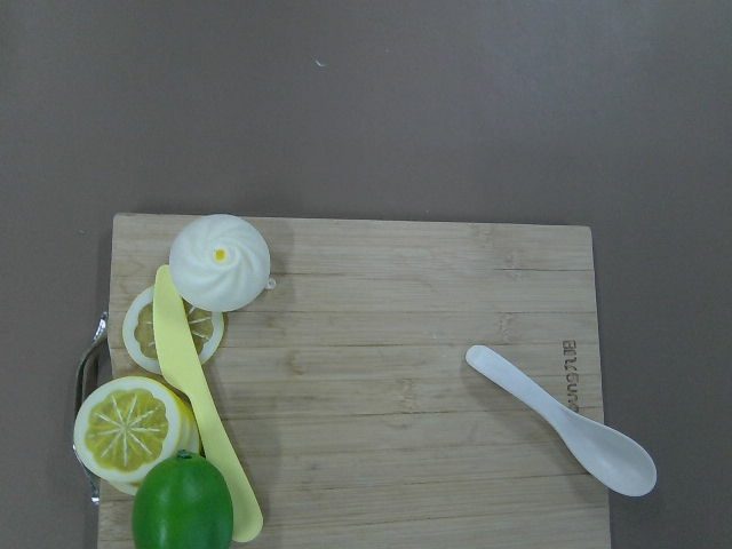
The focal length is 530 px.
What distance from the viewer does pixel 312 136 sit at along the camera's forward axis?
38.6cm

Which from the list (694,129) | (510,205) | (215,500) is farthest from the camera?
(694,129)

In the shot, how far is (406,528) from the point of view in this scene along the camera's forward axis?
34.5 centimetres

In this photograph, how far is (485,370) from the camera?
14.07 inches

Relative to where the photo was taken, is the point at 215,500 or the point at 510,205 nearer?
the point at 215,500

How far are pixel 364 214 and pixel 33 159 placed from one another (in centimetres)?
22.4

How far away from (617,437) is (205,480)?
270 mm

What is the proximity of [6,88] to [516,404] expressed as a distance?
40.9 cm

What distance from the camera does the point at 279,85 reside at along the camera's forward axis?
1.274 ft

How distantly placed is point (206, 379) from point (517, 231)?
0.783 feet

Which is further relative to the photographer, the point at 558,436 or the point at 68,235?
the point at 558,436

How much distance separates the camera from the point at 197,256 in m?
0.309

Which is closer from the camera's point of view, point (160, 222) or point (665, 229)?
point (160, 222)

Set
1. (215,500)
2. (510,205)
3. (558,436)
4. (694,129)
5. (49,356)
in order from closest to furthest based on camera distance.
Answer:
(215,500) < (49,356) < (558,436) < (510,205) < (694,129)

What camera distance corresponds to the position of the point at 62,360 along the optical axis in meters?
0.336

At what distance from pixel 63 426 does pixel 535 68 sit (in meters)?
0.427

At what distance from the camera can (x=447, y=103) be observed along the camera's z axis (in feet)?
1.338

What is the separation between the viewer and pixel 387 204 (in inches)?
15.26

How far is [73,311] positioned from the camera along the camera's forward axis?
1.121ft

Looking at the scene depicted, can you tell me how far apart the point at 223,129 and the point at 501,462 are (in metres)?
0.301

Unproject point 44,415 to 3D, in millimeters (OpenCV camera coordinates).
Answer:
(-200, 86, 330)

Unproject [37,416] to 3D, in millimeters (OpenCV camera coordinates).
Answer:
(-204, 86, 329)

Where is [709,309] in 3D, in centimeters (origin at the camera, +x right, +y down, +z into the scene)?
(26.9, 2.5, 41.7)
